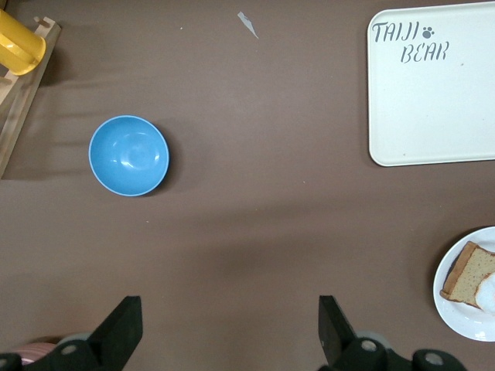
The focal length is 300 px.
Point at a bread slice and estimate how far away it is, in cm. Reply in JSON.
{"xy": [475, 263], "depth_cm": 52.7}
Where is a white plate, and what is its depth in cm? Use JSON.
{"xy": [466, 320], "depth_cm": 55.9}
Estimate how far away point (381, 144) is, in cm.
53.9
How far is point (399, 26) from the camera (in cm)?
51.3
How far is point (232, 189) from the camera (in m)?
0.56
